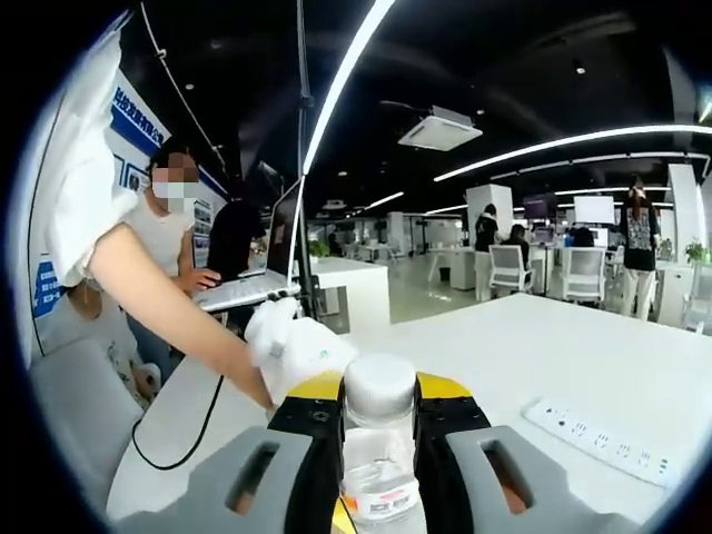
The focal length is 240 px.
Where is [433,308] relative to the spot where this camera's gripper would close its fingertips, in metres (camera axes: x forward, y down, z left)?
(3.033, 0.443, -0.799)

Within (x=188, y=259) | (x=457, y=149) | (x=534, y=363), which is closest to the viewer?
(x=534, y=363)

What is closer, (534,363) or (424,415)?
(424,415)

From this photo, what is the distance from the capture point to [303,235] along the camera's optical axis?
57.5 centimetres

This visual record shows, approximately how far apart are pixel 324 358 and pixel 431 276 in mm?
4571

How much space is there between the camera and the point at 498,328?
54.2 cm

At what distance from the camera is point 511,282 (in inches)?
98.02

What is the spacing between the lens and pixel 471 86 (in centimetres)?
184.2

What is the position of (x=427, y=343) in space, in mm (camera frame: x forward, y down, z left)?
(513, 162, -121)

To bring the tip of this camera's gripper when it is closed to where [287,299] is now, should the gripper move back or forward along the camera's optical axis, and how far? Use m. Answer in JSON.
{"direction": "forward", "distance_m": 0.043}

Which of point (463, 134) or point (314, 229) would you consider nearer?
point (463, 134)

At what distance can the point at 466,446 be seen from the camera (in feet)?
0.166

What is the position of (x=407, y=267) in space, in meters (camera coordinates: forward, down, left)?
(5.022, -0.112, -0.709)

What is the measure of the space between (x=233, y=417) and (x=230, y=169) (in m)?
5.069

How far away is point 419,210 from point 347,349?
5.526 m

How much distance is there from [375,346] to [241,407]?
321 millimetres

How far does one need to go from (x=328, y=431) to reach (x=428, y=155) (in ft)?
15.101

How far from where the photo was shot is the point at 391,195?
16.954 ft

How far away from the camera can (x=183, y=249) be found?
30.43 inches

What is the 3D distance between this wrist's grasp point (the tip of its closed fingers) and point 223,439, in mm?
283

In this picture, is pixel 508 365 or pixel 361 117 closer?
pixel 508 365

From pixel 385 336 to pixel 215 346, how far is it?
43.2cm

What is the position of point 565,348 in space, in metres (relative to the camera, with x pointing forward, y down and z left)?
(0.364, 0.165, -0.414)

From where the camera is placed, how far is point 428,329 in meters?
0.594

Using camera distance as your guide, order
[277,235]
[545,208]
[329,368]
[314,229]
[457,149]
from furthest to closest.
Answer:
[314,229]
[457,149]
[545,208]
[277,235]
[329,368]

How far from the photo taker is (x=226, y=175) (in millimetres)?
3960

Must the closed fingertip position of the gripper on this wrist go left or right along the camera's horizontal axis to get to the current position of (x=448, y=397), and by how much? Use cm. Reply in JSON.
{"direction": "right", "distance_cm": 1.9}
